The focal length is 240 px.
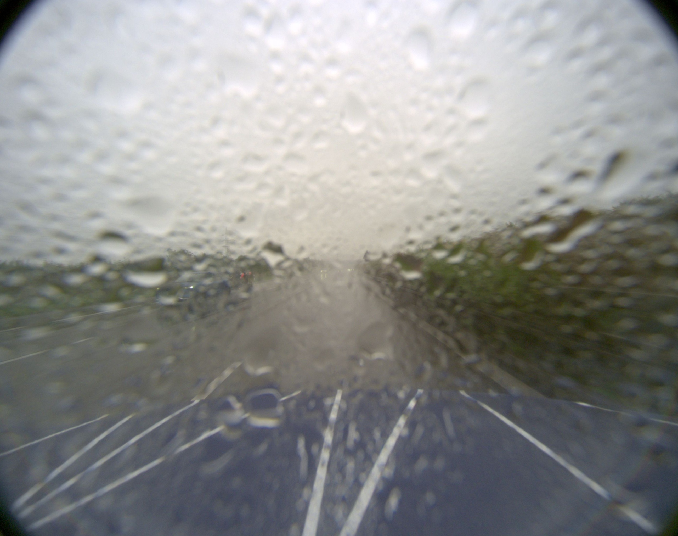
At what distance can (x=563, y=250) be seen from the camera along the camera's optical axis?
149 inches

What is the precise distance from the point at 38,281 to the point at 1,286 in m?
1.69

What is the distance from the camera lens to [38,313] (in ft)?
36.3

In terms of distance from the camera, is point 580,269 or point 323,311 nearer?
point 580,269

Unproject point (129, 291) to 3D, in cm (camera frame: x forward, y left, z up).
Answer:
(1885, 1670, -169)

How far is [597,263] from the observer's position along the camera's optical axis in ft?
10.5

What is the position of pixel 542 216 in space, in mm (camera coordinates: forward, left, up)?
(3990, -3380, 907)

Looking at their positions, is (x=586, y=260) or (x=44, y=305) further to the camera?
(x=44, y=305)

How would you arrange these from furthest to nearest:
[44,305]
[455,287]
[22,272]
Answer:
1. [22,272]
2. [44,305]
3. [455,287]

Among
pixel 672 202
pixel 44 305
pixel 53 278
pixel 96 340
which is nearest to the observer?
pixel 96 340

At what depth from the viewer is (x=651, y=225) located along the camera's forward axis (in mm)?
3091

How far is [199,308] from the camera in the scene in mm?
11208

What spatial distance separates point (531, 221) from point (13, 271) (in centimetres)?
2356

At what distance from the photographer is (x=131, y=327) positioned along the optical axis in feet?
25.1

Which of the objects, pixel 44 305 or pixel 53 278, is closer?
pixel 44 305

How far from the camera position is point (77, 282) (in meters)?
16.9

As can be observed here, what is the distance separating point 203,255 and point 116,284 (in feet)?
53.5

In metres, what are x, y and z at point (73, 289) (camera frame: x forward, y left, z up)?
(16.15, 18.07, -1.25)

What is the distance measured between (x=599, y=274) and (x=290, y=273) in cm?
7083

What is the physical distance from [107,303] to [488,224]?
19.6 m

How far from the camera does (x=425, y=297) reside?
7.86 m

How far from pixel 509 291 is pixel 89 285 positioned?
25.2 meters

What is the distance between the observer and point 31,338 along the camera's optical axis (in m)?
6.58
